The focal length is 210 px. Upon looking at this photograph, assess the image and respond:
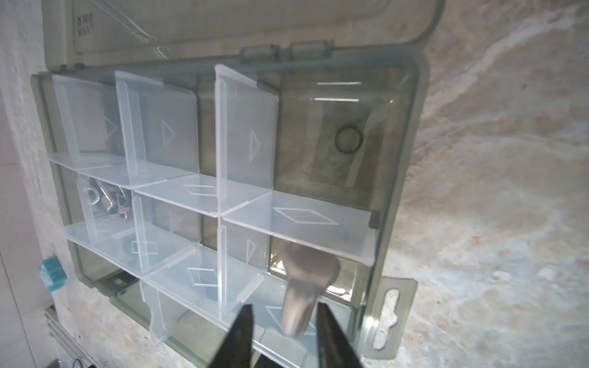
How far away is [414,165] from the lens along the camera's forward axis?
11.2 centimetres

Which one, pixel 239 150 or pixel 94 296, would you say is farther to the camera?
pixel 94 296

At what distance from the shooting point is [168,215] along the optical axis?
16.2 centimetres

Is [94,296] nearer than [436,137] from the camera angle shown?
No

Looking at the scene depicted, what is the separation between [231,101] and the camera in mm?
96

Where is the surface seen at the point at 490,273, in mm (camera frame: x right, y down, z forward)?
(108, 36, 107)

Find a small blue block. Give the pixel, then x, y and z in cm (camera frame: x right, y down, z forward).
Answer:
(51, 273), at (-44.9, 13.4, 39.7)

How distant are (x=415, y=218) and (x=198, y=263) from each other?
0.538ft

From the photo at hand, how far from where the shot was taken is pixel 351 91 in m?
0.117

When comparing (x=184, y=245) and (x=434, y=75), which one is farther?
(x=184, y=245)

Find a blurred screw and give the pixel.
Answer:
(302,287)

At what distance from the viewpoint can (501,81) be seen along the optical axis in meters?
0.091

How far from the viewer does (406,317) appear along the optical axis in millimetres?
93

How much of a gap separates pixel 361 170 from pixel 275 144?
59 mm

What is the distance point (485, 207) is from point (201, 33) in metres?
0.206

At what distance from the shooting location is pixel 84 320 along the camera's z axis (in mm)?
422

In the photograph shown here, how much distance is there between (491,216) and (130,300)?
0.969 feet

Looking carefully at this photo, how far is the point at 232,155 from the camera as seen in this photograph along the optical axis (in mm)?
104

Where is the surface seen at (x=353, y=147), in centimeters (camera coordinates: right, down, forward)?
(4.1, -2.8, 12.3)
